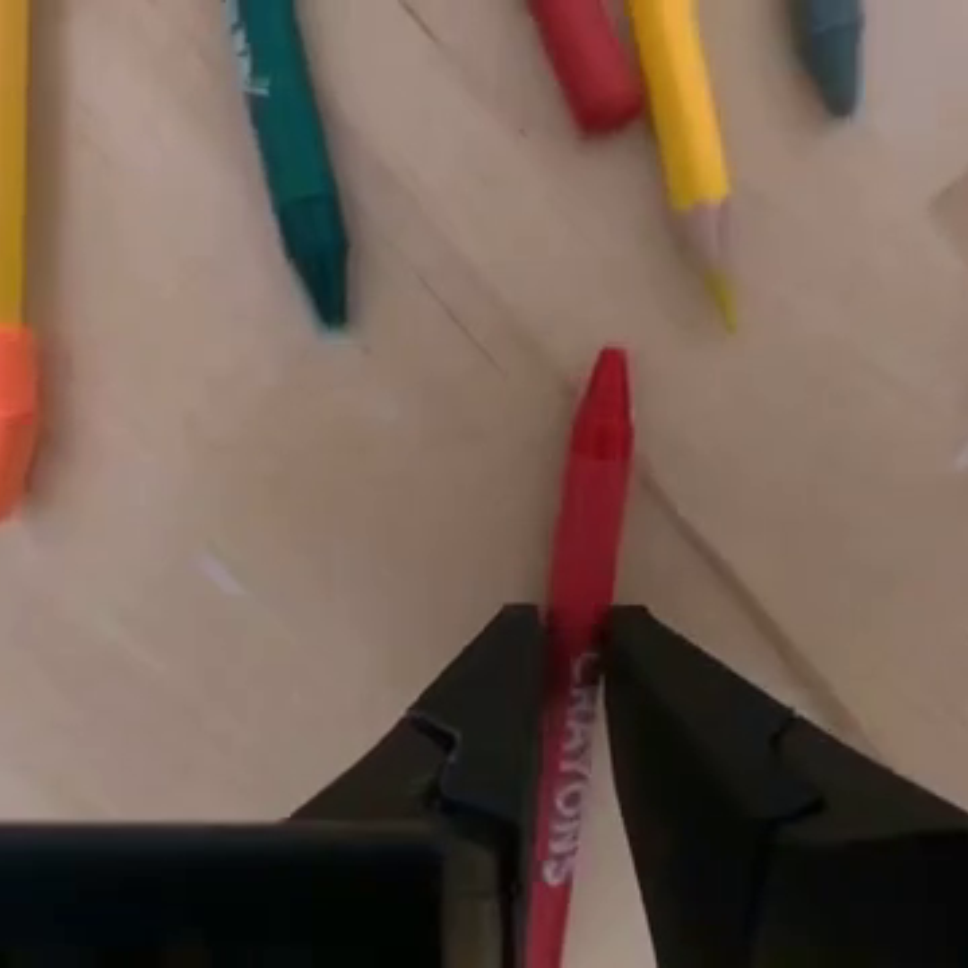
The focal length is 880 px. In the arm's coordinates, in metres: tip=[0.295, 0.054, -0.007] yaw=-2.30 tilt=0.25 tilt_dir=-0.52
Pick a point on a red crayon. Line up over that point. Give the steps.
Red crayon: at (582, 579)
Going straight down, the gripper lands at: (583, 631)
Offset right in the image ≈ -0.001 m
Offset up in the image ≈ 0.009 m
Image right, in the arm's axes = (cos(yaw), sin(yaw)) = (cos(-2.30), sin(-2.30)) = (-0.666, -0.746)
Image up, in the arm's axes = (-sin(yaw), cos(yaw)) = (0.746, -0.666)
Move = offset right * image right + offset up * image up = -0.001 * (-0.666, -0.746) + 0.009 * (0.746, -0.666) = (0.007, -0.005) m
New position = tip + move = (0.295, 0.054) + (0.007, -0.005) = (0.302, 0.049) m
Length of the move = sqrt(0.007^2 + (-0.005)^2) = 0.009 m
Lined up before moving (within 0.02 m)? 0.009 < 0.02, so yes
